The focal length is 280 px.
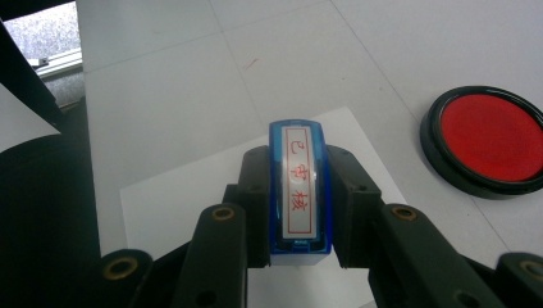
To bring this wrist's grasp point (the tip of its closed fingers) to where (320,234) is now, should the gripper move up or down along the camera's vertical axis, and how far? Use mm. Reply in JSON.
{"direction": "down", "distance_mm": 19}

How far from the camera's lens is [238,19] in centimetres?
22.0

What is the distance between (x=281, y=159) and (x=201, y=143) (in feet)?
0.313

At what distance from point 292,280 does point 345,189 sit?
8.3 cm

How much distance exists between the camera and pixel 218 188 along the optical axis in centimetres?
16.2

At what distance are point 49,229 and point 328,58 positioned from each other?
0.209 metres

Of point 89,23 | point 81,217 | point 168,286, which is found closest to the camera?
point 168,286

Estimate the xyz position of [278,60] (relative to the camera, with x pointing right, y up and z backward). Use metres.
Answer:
(0.005, 0.067, -0.200)

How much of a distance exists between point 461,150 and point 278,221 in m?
0.124

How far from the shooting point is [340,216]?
0.267 feet

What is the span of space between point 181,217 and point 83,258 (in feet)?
0.198

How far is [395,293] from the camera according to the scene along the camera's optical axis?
0.062 m

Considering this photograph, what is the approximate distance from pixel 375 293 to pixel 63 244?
0.172 metres

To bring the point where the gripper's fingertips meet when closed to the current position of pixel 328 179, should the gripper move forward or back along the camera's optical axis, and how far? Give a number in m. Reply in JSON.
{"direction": "back", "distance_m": 0.022}

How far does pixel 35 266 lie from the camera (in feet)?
0.500

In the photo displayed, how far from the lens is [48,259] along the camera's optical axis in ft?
0.508

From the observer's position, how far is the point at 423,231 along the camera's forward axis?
0.064 meters

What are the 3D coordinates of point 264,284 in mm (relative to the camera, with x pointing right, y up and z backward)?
(-3, -66, -139)

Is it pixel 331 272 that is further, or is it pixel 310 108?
pixel 310 108

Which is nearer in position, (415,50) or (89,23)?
(415,50)

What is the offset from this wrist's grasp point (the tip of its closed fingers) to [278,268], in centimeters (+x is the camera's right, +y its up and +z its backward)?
(-0.5, -5.2, -3.0)

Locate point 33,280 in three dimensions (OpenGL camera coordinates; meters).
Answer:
(-0.128, -0.068, -0.149)

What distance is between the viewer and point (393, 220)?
0.068m

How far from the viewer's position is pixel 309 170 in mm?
91

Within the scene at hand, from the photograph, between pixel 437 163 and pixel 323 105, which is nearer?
pixel 437 163

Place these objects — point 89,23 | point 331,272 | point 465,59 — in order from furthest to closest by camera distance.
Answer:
1. point 89,23
2. point 465,59
3. point 331,272

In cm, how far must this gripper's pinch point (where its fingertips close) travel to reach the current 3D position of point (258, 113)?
7.9
